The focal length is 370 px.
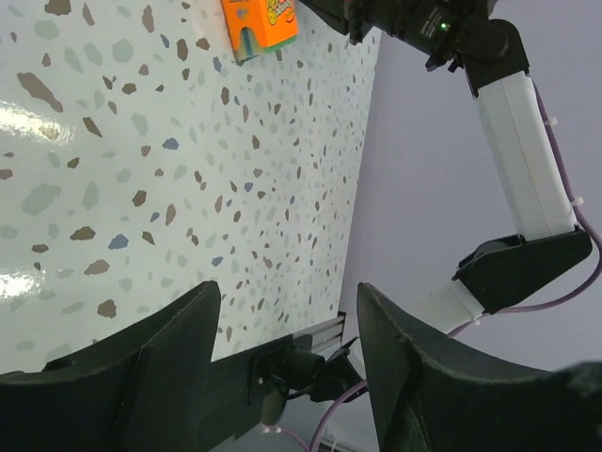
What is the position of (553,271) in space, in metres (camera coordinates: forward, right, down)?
(0.384, 0.261, 0.045)

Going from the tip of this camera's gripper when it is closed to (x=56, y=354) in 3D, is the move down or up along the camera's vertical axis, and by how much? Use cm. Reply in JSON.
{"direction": "down", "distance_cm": 6.9}

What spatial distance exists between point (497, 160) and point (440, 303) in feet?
0.588

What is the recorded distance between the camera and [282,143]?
525mm

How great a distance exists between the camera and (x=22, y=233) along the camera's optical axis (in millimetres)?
240

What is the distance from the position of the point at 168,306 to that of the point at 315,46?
556 mm

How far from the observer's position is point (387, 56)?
0.877m

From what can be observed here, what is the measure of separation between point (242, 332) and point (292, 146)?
276mm

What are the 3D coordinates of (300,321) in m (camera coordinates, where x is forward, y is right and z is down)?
(0.661, -0.012, 0.167)

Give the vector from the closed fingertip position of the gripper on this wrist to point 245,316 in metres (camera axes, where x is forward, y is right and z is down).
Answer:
(0.348, -0.074, 0.094)

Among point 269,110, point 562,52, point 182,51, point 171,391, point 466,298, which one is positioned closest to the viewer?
point 171,391

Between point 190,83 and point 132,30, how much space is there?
0.071 metres

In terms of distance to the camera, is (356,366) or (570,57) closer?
(356,366)

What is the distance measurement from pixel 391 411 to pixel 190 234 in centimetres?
32.4

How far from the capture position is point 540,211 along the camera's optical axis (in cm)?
39.2

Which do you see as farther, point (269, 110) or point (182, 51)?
point (269, 110)

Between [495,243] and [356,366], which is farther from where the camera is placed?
[356,366]

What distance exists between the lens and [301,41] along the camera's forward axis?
1.740ft

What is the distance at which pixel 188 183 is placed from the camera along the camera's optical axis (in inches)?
14.57

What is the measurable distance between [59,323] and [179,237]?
5.04 inches

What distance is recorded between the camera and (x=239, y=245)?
463 mm

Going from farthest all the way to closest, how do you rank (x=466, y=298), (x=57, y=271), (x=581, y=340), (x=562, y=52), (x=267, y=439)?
(x=562, y=52), (x=581, y=340), (x=267, y=439), (x=466, y=298), (x=57, y=271)

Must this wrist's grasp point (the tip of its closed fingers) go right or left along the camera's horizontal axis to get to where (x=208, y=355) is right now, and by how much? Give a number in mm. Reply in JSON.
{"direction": "left", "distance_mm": 27}

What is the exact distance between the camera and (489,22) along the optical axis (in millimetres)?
387

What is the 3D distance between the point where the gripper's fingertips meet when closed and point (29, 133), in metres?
0.212

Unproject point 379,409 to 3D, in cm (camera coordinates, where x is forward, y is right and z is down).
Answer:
(10.8, 2.1, 5.3)

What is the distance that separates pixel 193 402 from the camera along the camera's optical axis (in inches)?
4.43
